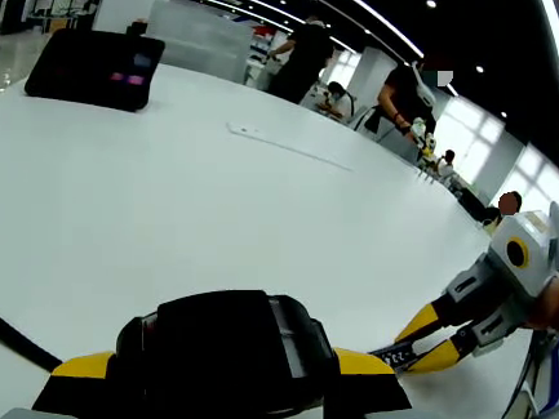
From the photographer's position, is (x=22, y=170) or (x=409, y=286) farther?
(x=409, y=286)

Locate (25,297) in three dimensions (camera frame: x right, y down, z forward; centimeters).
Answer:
(-14.8, 5.1, 10.3)

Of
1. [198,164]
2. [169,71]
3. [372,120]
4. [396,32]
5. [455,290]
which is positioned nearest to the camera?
[455,290]

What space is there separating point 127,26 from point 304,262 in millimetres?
4250

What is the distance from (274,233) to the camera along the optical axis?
276 mm

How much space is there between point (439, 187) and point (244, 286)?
1.607m

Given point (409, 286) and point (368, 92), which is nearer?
point (409, 286)

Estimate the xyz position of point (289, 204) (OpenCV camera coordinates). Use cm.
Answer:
(1.3, -0.7, 34.4)

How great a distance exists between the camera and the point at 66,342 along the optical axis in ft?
0.333

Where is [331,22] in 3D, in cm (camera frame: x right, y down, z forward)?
(142.3, -440.8, 533.5)

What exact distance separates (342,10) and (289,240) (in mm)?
5763

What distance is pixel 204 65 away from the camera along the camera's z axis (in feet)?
3.215

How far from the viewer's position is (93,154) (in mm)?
246

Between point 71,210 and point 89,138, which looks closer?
point 71,210

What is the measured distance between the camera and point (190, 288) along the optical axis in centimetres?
17.7

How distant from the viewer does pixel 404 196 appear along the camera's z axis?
70.4 cm

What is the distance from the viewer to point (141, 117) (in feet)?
1.225

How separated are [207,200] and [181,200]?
2.8 cm

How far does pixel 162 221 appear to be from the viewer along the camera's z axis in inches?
8.53

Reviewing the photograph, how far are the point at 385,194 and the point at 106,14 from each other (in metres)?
4.168

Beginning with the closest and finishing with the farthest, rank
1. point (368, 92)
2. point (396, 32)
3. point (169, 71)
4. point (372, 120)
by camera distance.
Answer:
point (169, 71)
point (372, 120)
point (396, 32)
point (368, 92)

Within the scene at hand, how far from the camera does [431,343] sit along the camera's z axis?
251mm

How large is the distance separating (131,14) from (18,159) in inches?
161.65
